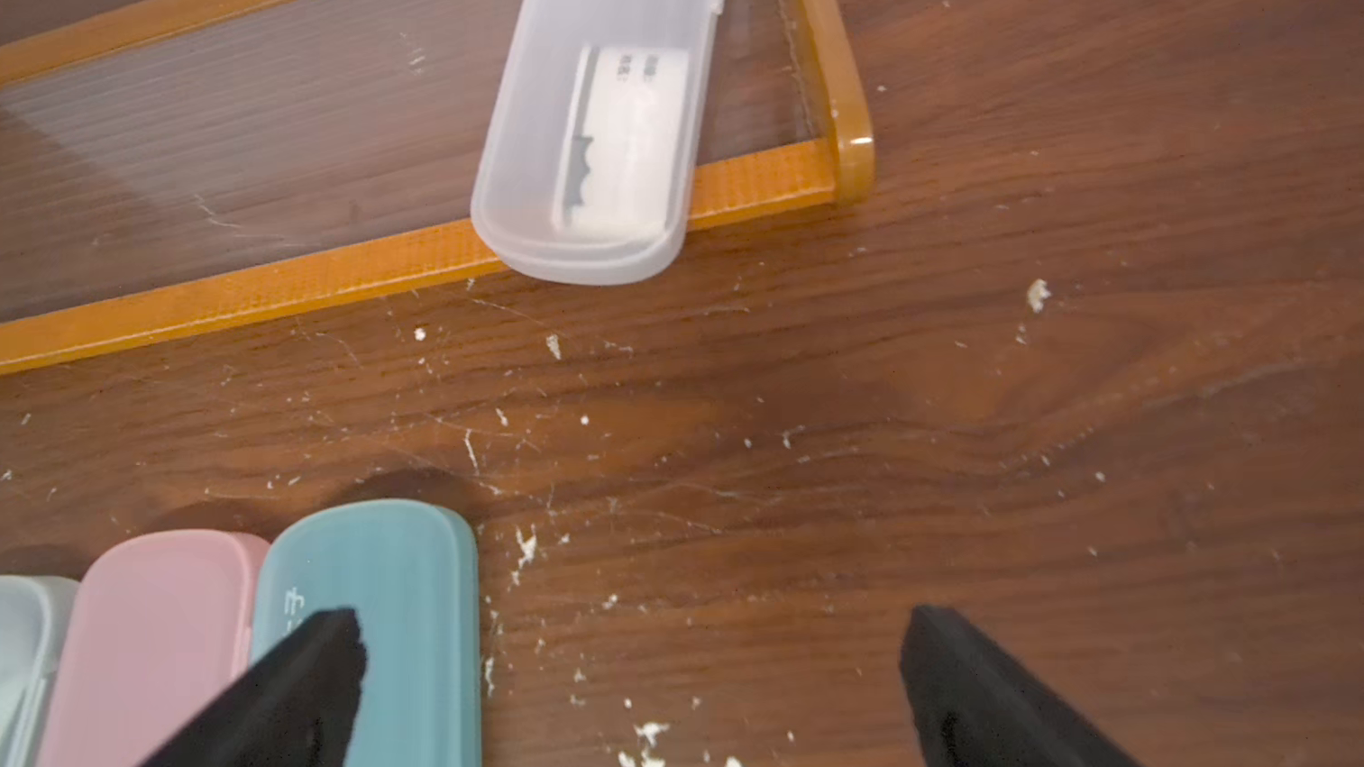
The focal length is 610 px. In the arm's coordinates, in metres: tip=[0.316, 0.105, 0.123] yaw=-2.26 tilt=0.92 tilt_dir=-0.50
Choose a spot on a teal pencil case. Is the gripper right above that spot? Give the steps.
Teal pencil case: at (384, 560)
Where the gripper would land: (688, 624)
Gap right in the picture ≈ -0.097 m
Gap up in the picture ≈ 0.017 m
Picture right, in the arm's axes = (cos(yaw), sin(yaw)) = (cos(-2.26), sin(-2.26)) = (-0.636, -0.772)
Picture up, in the arm's axes = (-sin(yaw), cos(yaw)) = (0.772, -0.636)
Move = gap right × picture right + gap up × picture up = -0.097 × (-0.636, -0.772) + 0.017 × (0.772, -0.636) = (0.075, 0.064) m
Target = tip + move = (0.316, 0.105) + (0.075, 0.064) = (0.391, 0.169) m
Distance to move = √(0.075² + 0.064²) = 0.099 m
Lined up (within 0.02 m)? 0.099 ≥ 0.02, so no
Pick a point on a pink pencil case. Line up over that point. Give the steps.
Pink pencil case: at (155, 650)
Where the gripper would land: (688, 624)
Gap right in the picture ≈ -0.182 m
Gap up in the picture ≈ -0.010 m
Picture right, in the arm's axes = (cos(yaw), sin(yaw)) = (cos(-2.26), sin(-2.26)) = (-0.636, -0.772)
Picture up, in the arm's axes = (-sin(yaw), cos(yaw)) = (0.772, -0.636)
Move = gap right × picture right + gap up × picture up = -0.182 × (-0.636, -0.772) + (-0.010) × (0.772, -0.636) = (0.108, 0.147) m
Target = tip + move = (0.316, 0.105) + (0.108, 0.147) = (0.424, 0.252) m
Distance to move = √(0.108² + 0.147²) = 0.182 m
Lined up before moving (within 0.02 m)? 0.182 ≥ 0.02, so no
